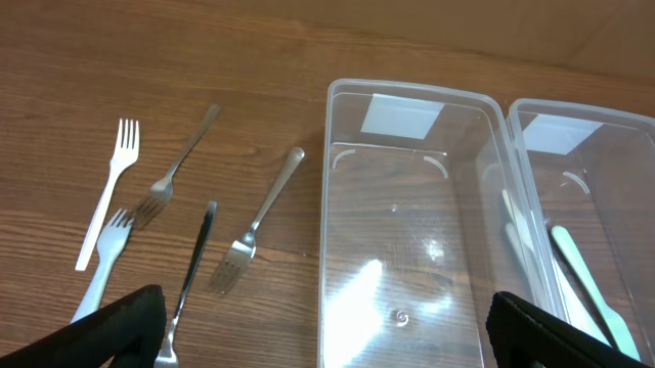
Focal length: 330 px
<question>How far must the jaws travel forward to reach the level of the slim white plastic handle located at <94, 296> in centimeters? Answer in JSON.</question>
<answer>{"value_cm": 15.6}</answer>
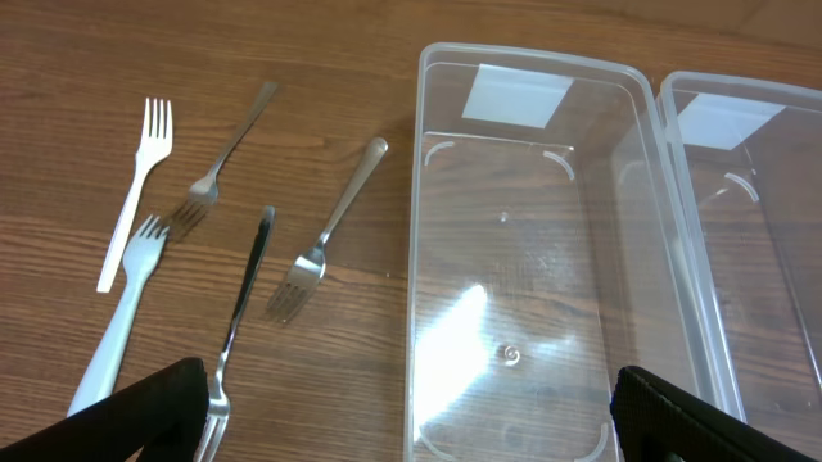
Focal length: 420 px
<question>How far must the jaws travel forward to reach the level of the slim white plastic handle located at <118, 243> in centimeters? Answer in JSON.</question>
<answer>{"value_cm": 21.8}</answer>
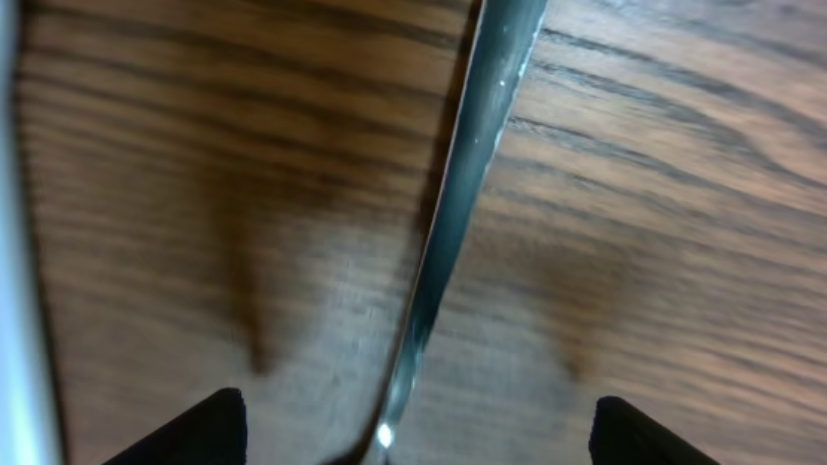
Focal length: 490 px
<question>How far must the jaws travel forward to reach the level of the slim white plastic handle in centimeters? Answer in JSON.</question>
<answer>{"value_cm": 0.9}</answer>
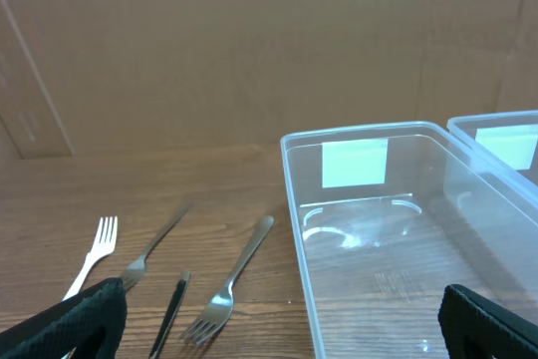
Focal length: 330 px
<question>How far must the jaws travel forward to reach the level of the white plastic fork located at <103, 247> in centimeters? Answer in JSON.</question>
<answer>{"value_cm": 23.5}</answer>
